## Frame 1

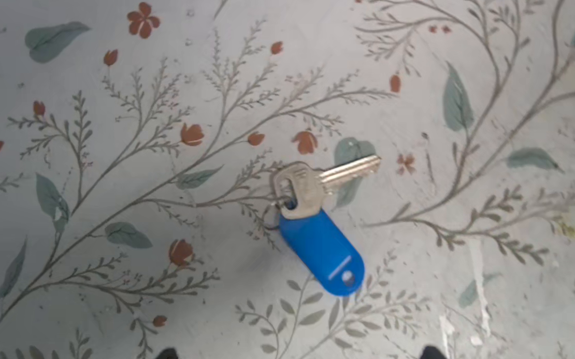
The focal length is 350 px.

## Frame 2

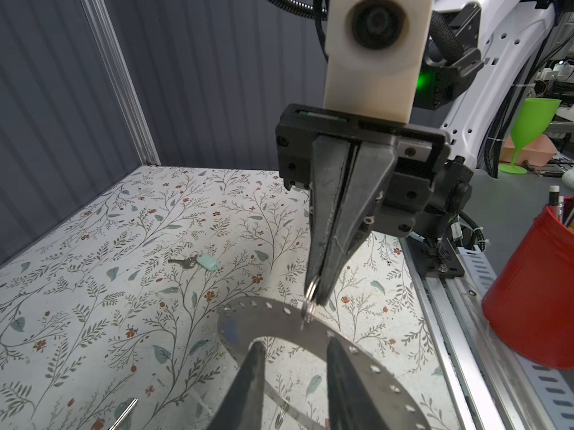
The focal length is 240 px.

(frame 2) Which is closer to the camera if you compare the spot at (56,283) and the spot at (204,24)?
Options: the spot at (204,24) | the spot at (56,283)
the spot at (56,283)
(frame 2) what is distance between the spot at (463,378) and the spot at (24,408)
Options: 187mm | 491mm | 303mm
491mm
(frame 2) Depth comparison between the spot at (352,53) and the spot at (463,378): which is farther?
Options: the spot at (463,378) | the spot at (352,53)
the spot at (463,378)
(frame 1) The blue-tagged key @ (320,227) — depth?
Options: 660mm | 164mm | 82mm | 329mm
164mm
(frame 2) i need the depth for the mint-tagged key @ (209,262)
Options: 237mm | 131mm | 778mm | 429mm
429mm
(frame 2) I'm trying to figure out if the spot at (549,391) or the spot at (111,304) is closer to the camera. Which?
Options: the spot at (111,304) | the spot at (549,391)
the spot at (549,391)
